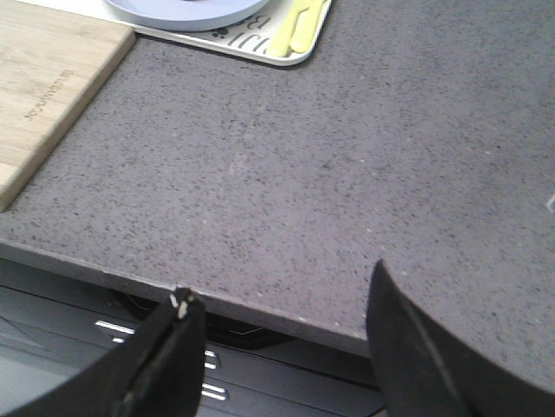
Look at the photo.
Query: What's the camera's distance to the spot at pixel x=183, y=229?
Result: 345 millimetres
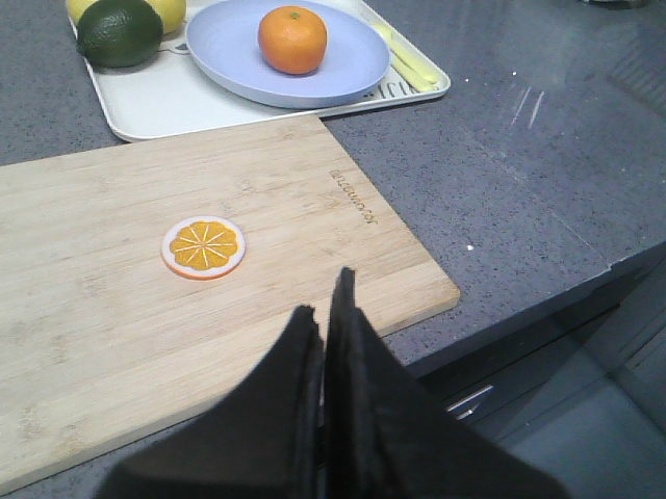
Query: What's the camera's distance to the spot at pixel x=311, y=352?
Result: 100 millimetres
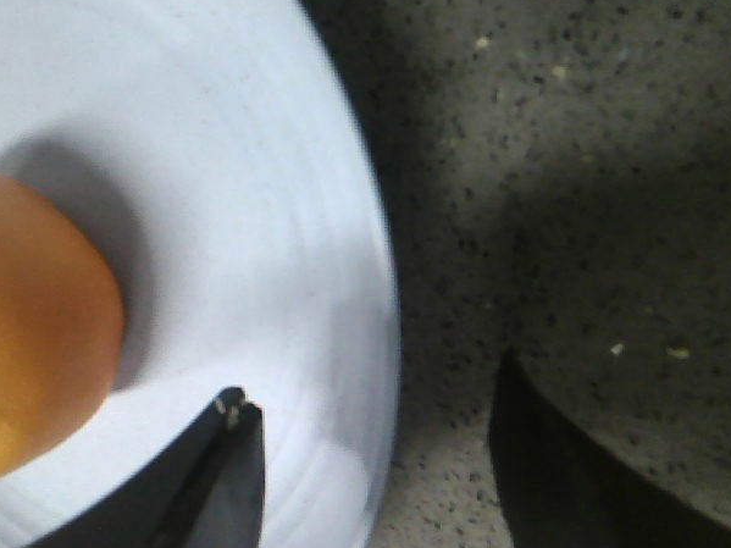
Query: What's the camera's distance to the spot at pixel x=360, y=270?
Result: 126 millimetres
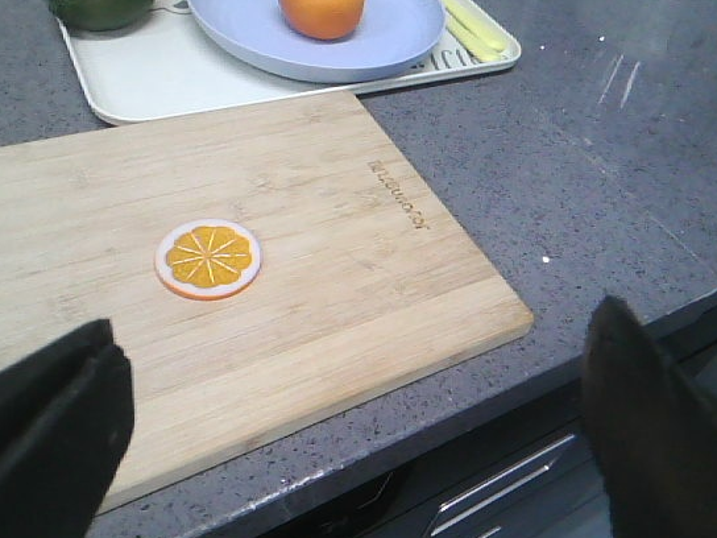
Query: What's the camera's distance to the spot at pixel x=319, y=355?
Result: 339 millimetres
